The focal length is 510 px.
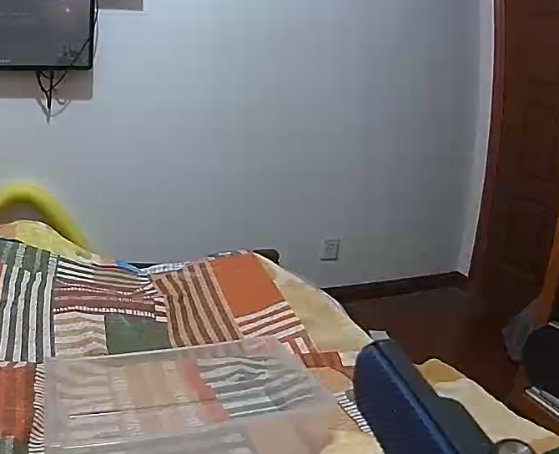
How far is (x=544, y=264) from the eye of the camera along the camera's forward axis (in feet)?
6.871

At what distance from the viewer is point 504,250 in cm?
233.7

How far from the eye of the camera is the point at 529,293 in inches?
85.51

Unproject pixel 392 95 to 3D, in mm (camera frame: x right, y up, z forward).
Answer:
(519, 562, 2189)

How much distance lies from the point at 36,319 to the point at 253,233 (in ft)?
4.399

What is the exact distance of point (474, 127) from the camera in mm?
2472

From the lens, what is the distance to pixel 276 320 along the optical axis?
0.886 metres

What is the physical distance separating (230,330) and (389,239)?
5.394 ft

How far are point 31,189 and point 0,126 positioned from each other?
0.818 feet

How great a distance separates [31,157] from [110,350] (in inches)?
44.85

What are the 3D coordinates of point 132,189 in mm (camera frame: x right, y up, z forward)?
(-529, 134, 1793)

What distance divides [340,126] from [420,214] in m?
0.644

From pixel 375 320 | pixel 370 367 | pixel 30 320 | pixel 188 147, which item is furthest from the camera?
pixel 375 320

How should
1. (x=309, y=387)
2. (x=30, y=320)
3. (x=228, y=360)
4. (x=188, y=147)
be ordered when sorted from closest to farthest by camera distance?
(x=309, y=387) → (x=228, y=360) → (x=30, y=320) → (x=188, y=147)

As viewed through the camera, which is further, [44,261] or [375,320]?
[375,320]

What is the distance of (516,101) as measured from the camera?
2.214 meters

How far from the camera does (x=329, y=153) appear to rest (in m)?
2.115

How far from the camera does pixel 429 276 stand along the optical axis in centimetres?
258.5

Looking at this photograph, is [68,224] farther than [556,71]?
No

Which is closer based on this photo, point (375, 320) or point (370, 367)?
point (370, 367)

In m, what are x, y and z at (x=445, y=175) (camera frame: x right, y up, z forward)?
(0.838, 0.238, 2.452)

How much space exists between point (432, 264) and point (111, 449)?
232.8cm

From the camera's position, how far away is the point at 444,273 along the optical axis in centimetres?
263.3
